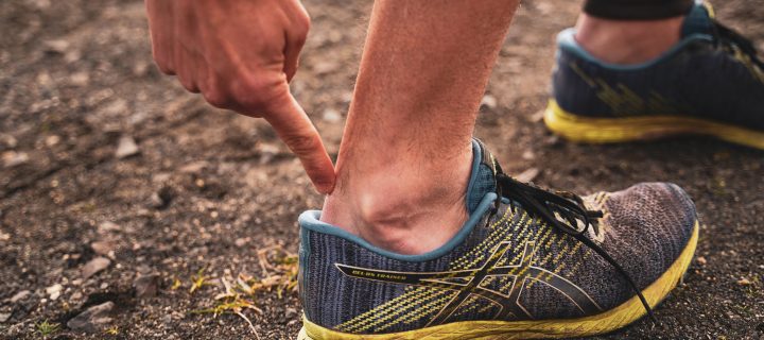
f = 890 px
physical length of the mesh shoe upper near (495,262) - 10.4 inches.
the small rock near (91,318) overall length - 1.4 inches.
the mesh shoe upper near (495,262) span across - 4.6 inches.
the mesh shoe upper near (495,262) distance from the shoe tongue near (481,175) - 2.3 inches.
